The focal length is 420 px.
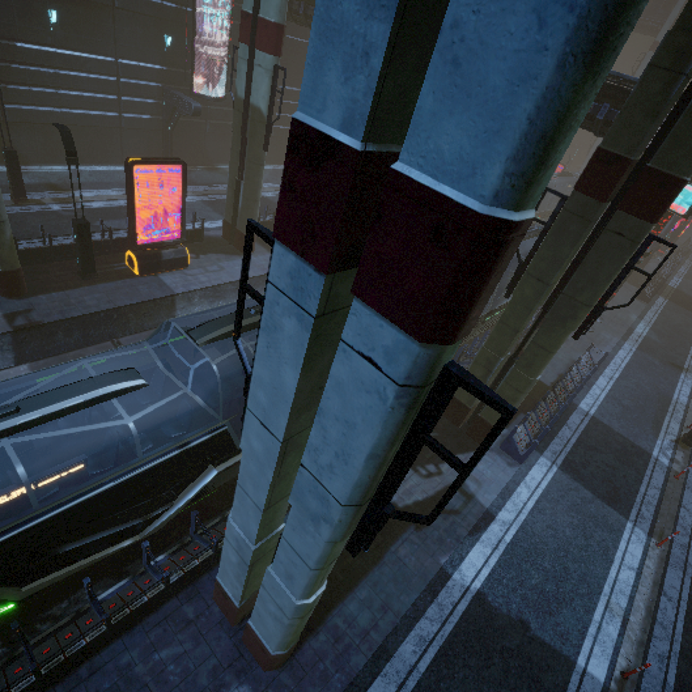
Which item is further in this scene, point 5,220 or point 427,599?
point 5,220

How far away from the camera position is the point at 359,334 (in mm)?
3914

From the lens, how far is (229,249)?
23.1 meters

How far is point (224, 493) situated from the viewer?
12.7 metres

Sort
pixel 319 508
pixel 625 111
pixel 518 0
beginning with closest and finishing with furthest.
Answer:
pixel 518 0
pixel 319 508
pixel 625 111

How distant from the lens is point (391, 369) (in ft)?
12.4

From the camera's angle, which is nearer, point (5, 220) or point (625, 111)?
point (625, 111)

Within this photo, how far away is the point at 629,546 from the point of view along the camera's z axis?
46.3 feet

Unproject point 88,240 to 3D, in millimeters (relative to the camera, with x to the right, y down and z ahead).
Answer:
(-10262, -4176, 16790)

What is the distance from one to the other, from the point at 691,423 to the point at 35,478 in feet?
89.7

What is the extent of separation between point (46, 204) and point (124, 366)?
17267 mm

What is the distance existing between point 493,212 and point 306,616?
7490 mm

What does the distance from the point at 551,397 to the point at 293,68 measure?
30.9 m

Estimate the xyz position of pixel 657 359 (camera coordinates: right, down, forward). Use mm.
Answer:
(19778, 893, 26698)

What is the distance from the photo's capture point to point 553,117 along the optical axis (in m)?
2.54

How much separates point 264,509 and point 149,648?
5.14m

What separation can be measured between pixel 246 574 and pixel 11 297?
14428 millimetres

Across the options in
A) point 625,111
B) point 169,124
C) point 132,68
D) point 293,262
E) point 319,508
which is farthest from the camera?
point 169,124

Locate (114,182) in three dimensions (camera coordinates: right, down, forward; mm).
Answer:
(-14092, -9878, 25811)

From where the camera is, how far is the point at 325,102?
135 inches

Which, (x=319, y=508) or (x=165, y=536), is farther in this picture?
(x=165, y=536)

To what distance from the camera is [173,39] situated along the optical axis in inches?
1039

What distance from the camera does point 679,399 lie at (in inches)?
916
